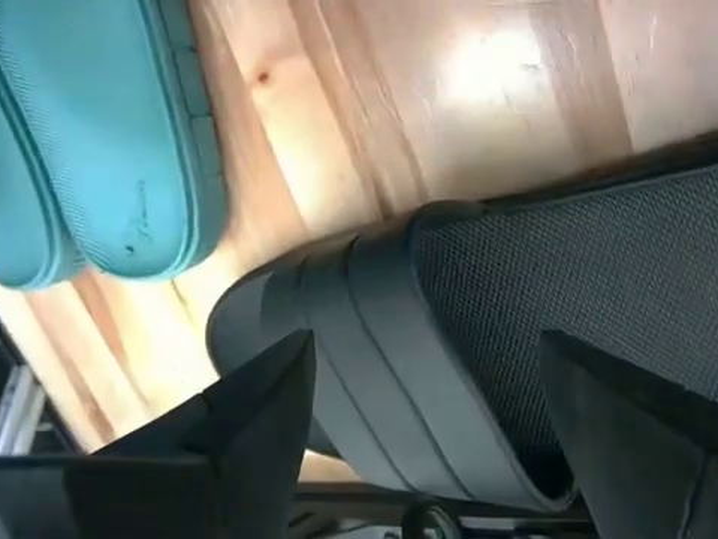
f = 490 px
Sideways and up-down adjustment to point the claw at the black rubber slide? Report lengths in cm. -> 7.5 centimeters right; 0.9 centimeters up
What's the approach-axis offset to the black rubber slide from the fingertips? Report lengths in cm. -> Roughly 3.2 centimeters
